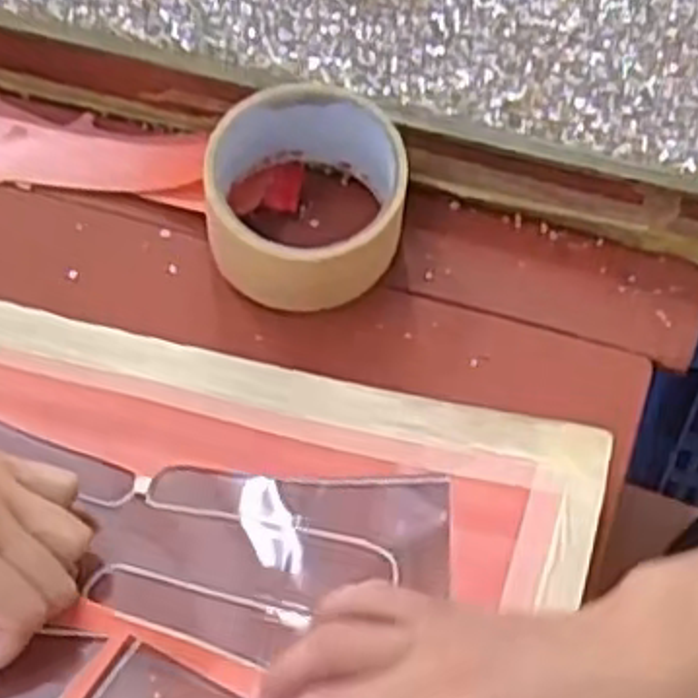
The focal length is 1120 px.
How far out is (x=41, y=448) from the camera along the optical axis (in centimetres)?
48.2

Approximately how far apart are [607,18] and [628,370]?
0.713 ft

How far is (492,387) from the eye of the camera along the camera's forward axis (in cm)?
48.9

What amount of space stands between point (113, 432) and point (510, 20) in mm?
309

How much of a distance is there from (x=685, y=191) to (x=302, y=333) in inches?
7.05

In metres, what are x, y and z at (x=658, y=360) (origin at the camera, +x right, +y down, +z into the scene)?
(0.138, 0.006, 0.503)

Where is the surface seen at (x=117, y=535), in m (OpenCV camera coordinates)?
(-0.096, 0.078, 0.461)

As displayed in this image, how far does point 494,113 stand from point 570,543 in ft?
0.77

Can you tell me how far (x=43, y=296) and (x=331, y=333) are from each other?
0.443ft

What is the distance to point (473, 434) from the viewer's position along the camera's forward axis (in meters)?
0.46

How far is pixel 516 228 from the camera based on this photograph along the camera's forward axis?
545mm

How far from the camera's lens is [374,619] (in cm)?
36.9

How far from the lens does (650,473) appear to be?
986mm

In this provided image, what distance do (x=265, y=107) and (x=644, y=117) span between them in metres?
0.19

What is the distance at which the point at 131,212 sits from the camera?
55.7 cm

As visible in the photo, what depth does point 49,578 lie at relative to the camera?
1.365 feet

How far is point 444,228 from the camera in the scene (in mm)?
547

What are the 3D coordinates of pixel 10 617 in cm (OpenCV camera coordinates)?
(-12.3, 9.8, 40.1)
